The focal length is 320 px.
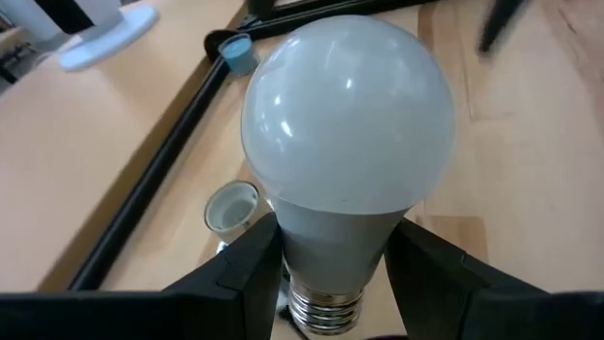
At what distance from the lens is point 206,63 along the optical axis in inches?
22.26

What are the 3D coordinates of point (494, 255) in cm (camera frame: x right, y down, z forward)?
(12.7, 5.7, 20.5)

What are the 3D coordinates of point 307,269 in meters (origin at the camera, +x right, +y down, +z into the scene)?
(0.002, 0.030, 0.094)

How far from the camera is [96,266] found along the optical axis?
0.999 feet

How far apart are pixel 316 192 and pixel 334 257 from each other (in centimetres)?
2.6

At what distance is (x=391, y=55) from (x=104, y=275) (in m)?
0.347

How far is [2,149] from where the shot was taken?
614 mm

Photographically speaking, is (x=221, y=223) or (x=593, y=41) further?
(x=593, y=41)

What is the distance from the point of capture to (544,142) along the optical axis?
0.805ft

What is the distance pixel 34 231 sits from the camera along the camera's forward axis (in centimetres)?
39.2

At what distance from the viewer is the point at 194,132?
0.426 metres

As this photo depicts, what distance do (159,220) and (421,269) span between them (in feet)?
1.053

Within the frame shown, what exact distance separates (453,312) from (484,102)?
284 mm

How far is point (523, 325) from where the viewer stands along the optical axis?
46 millimetres

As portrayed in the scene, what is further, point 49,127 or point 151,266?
point 49,127

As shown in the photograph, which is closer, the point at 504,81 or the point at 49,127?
the point at 504,81

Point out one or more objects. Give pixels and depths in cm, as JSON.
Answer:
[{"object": "frosted-white lightbulb", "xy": [346, 121], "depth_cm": 6.5}]

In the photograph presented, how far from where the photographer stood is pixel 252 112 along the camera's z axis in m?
0.075
